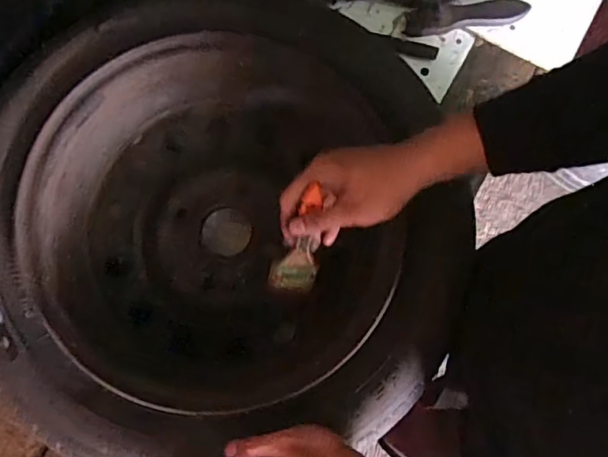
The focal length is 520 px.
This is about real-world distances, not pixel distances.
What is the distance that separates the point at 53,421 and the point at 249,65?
0.407 m

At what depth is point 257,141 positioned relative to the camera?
0.604 metres

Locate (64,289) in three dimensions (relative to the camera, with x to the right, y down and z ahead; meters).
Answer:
(-0.241, 0.062, 0.516)

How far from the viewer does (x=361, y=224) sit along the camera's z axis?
455mm

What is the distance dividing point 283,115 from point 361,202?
0.601 ft

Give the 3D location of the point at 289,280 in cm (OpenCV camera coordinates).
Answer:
(-1.5, 5.4, 54.0)

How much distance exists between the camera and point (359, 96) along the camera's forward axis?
54.7 cm

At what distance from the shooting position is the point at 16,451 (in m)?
0.624

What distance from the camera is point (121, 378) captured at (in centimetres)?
48.5

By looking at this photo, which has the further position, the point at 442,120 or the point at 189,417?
the point at 442,120

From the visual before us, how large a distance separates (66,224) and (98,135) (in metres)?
0.101

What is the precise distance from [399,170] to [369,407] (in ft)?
0.749

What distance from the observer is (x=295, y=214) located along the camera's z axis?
0.467 metres

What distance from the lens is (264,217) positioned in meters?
0.603

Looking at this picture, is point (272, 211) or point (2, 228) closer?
point (2, 228)

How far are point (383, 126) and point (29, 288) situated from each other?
15.44 inches

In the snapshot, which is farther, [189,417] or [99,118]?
[99,118]

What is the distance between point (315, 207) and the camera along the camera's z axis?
46.2 centimetres

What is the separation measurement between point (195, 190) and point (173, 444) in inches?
10.88

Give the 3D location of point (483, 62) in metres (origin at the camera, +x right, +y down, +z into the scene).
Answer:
(0.257, -0.238, 0.748)

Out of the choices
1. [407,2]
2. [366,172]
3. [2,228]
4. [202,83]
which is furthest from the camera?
[407,2]

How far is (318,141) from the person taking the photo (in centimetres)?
58.3

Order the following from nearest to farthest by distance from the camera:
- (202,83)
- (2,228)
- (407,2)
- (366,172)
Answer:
1. (366,172)
2. (2,228)
3. (202,83)
4. (407,2)
